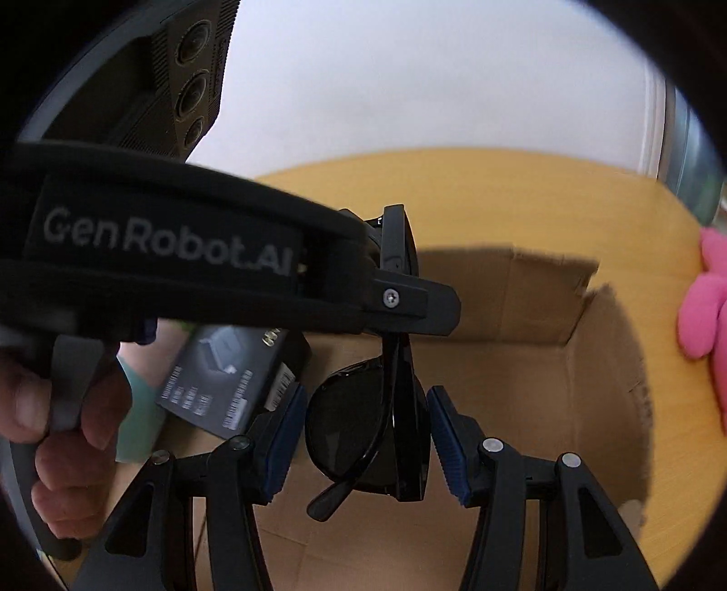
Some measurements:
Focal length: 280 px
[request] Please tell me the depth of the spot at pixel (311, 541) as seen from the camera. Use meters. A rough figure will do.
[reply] About 0.14m.
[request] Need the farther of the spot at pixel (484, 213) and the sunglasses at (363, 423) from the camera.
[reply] The spot at pixel (484, 213).
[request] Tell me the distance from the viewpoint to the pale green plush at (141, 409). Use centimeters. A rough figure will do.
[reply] About 17cm.
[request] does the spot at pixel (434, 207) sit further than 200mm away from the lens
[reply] Yes.
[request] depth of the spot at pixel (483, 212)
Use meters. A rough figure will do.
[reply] About 0.34m.
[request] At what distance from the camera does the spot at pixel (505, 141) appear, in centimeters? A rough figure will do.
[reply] About 51cm.
